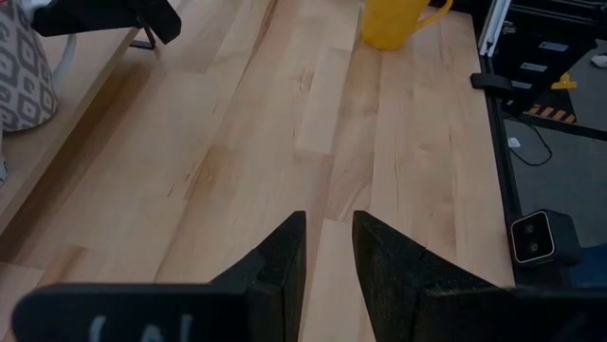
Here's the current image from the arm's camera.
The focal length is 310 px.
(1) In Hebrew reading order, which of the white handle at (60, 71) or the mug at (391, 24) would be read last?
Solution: the white handle
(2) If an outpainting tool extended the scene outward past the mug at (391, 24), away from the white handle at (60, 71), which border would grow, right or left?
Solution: right
